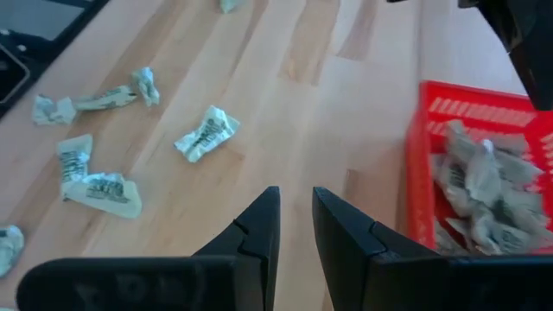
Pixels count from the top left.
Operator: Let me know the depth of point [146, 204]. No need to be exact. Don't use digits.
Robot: twenty-two centimetres
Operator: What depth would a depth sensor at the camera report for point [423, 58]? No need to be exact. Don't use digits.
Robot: thirty centimetres
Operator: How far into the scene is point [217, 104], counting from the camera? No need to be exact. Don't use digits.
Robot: twenty-seven centimetres
